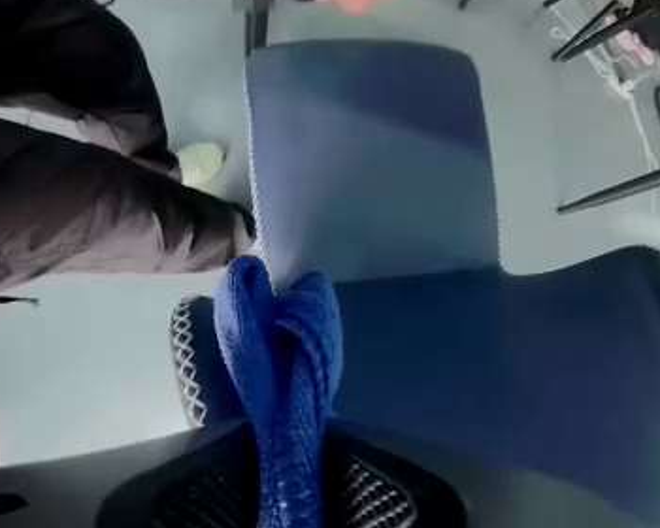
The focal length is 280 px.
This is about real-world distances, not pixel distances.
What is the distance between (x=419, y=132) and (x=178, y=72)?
776 millimetres

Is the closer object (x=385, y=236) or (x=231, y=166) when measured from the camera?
(x=385, y=236)

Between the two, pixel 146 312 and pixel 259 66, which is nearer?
pixel 259 66

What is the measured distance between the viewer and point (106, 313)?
722 millimetres

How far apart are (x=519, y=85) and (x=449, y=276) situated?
3.208 feet

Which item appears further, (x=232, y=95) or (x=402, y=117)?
(x=232, y=95)

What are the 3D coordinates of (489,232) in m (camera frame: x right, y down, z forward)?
(0.252, -0.051, 0.430)

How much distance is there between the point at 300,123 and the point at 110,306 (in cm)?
78.9

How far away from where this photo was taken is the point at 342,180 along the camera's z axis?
39.0 cm

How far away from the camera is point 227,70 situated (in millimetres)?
742

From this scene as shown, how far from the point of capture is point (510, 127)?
88.2 centimetres

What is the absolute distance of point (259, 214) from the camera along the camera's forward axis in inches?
14.91

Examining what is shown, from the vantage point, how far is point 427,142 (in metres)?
0.407

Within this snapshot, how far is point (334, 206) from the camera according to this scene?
390mm

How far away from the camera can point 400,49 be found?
0.395 meters

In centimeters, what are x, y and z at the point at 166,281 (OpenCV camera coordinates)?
(-47.3, 4.8, 74.9)

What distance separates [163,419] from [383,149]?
968 mm

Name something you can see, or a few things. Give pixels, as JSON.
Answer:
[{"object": "chair", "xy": [528, 353]}, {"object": "cloth", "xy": [278, 412]}]
